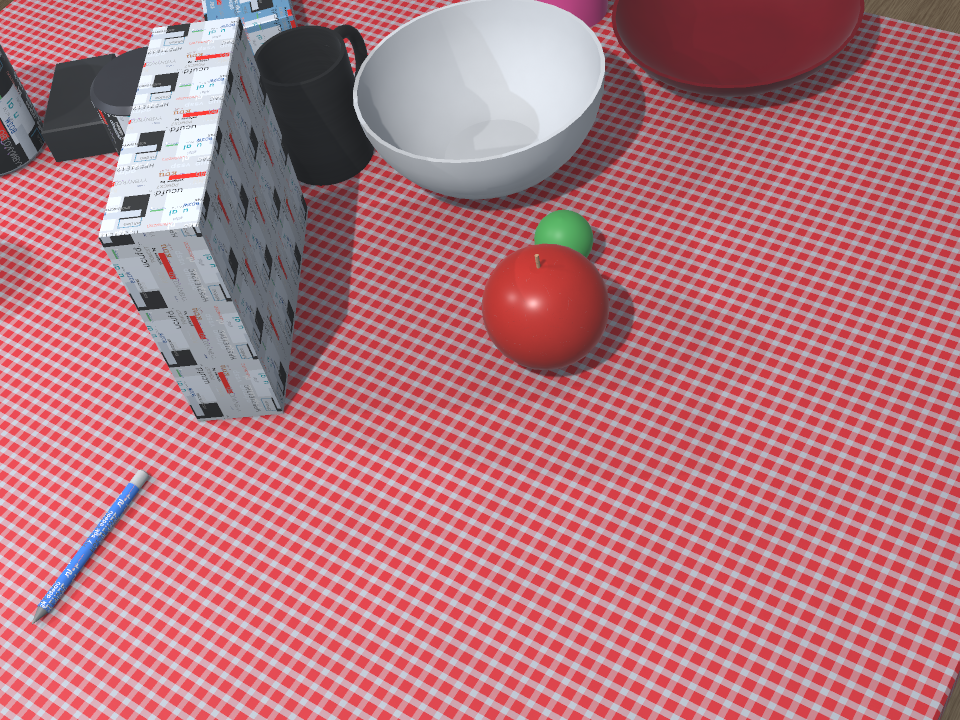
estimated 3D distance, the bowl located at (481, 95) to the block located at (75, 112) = 32 cm
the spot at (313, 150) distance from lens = 94 cm
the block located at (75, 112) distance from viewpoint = 102 cm
